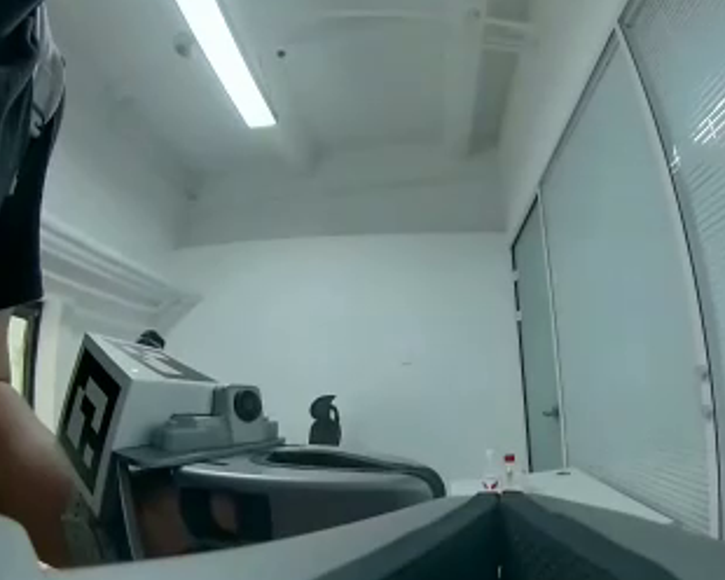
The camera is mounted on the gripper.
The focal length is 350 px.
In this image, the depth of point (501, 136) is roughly 2.85 m.
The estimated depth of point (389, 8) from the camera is 2.05 m.
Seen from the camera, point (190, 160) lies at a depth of 3.53 m.
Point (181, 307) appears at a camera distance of 3.35 m.
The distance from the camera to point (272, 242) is 3.33 m.
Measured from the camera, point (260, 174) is 3.58 m away.
